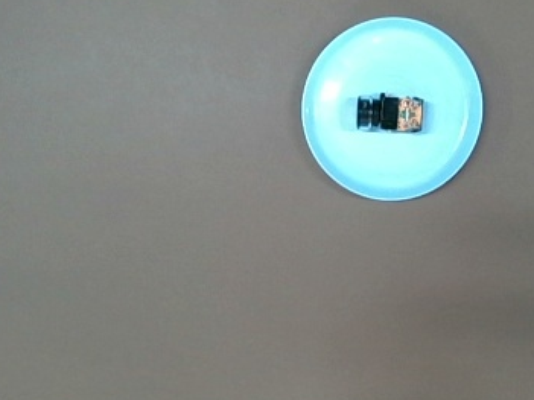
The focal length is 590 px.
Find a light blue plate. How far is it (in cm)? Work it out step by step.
Pixel: (400, 57)
Opposite edges: (391, 19), (391, 200)
Apparent span = 200 − 19 = 181 px
True span ≈ 18.5 cm
Distance = focal length × true span / apparent span = 590 × 18.5 / 181 = 60.3 cm
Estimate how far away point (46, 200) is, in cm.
65.6
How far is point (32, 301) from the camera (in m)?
0.675
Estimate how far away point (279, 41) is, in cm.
61.9
